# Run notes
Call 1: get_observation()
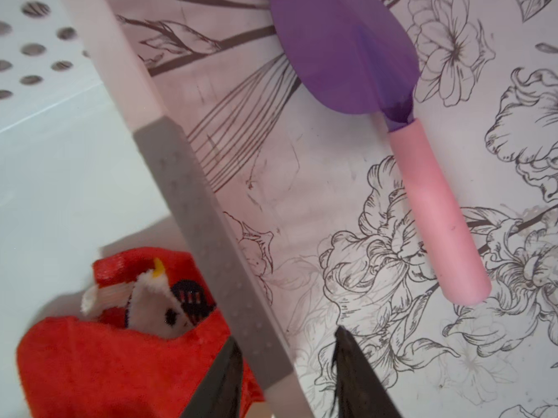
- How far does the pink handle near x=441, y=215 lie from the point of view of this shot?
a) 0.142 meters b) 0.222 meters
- a
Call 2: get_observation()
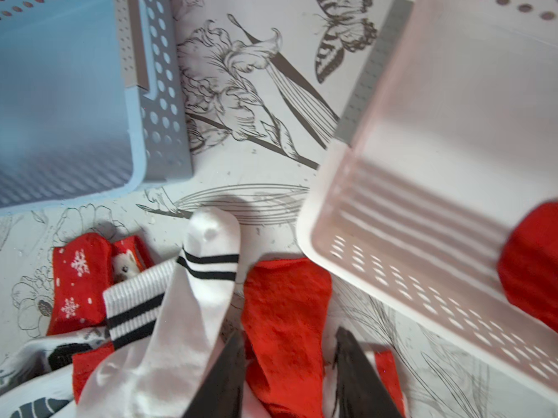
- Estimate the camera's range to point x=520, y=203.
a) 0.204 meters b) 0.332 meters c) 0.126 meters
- a
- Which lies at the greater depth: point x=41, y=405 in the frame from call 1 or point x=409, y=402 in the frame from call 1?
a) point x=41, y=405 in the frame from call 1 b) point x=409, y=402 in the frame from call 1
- b
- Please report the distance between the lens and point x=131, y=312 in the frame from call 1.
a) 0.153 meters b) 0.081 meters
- a
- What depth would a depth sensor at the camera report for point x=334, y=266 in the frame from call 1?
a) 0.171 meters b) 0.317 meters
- a
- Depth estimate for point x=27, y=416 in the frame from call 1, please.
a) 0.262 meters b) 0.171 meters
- b
